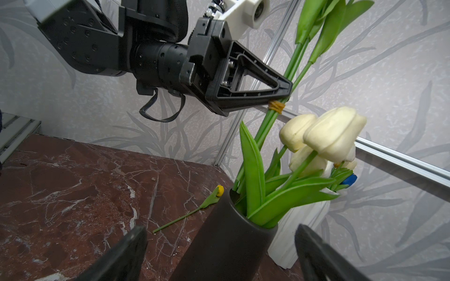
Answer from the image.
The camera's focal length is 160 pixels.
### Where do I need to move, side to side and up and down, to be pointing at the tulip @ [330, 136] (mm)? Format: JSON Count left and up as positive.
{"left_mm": -99, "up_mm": 29}

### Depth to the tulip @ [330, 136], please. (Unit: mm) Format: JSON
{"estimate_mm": 138}

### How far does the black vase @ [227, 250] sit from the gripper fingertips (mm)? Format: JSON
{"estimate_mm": 94}

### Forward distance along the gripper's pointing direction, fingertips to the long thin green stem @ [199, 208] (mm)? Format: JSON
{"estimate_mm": 283}

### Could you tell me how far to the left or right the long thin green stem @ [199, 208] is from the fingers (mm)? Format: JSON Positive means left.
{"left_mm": 56}

